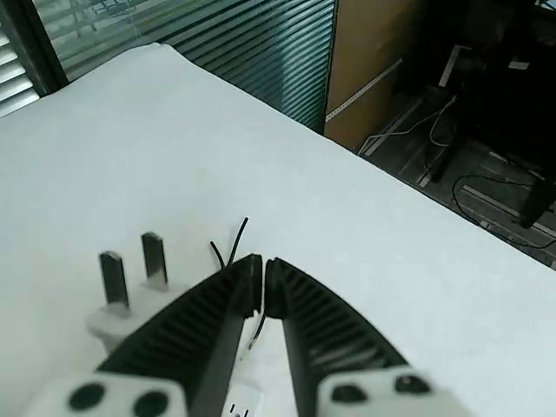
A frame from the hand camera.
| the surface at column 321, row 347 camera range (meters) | 0.09 |
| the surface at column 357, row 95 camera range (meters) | 1.32 |
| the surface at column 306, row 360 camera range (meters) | 0.09 |
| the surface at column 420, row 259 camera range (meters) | 0.42 |
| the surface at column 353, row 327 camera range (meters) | 0.10 |
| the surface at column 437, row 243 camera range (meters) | 0.43 |
